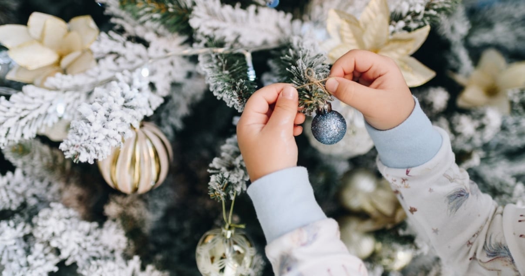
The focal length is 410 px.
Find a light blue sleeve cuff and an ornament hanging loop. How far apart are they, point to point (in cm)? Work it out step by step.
Light blue sleeve cuff: pixel (284, 201), depth ≈ 38.5 cm
Ornament hanging loop: pixel (228, 220), depth ≈ 50.8 cm
Gap in the image plane ≈ 7.6 cm
Depth gap = 50.8 - 38.5 = 12.3 cm
Straight-line distance = √(gap in the image plane² + depth gap²) = √(7.6² + 12.3²) = 14.5 cm
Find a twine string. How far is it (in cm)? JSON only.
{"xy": [314, 80], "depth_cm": 37.0}
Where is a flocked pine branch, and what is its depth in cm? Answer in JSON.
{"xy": [109, 119], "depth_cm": 37.3}
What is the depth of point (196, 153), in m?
0.60
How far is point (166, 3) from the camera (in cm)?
43.0
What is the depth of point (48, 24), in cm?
42.6
